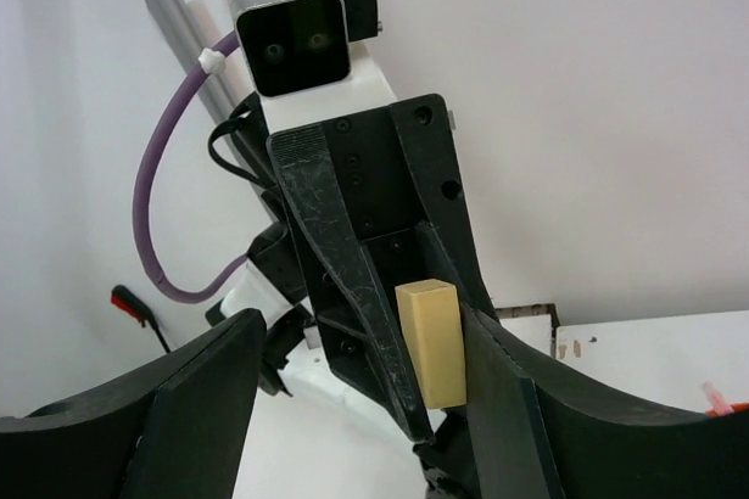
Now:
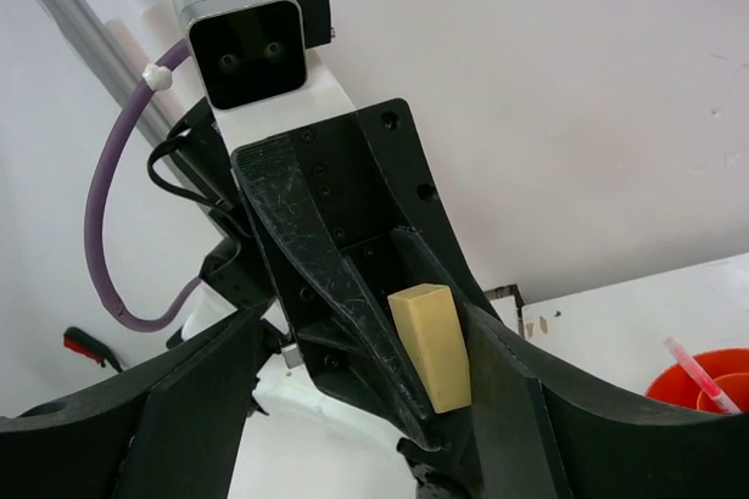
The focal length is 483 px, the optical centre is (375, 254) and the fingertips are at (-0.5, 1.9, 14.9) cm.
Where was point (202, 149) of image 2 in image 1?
[261, 131]
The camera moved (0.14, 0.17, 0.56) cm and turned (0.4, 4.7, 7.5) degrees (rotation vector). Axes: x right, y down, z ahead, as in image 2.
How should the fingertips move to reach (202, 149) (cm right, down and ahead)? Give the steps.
Same point in image 1: (261, 131)
Lens distortion: small
With the camera's turn undone = (261, 131) rotated by (-0.4, -4.7, -7.5) degrees = (203, 151)
Parallax in y = 151 − 149 = 2 px, too small to triangulate
Estimated depth ≈ 25.6 cm
Right of the camera = (x − centre x) × depth ÷ focal length = (202 − 375) × 25.6 ÷ 483 = -9.2 cm
Down from the camera = (y − centre y) × depth ÷ focal length = (149 − 254) × 25.6 ÷ 483 = -5.6 cm
Offset = (right, down, depth) − fingertips = (-9.2, -5.6, 25.6) − (-0.5, 1.9, 14.9) = (-8.7, -7.5, 10.7) cm
Would the fingertips close on that exact spot? no
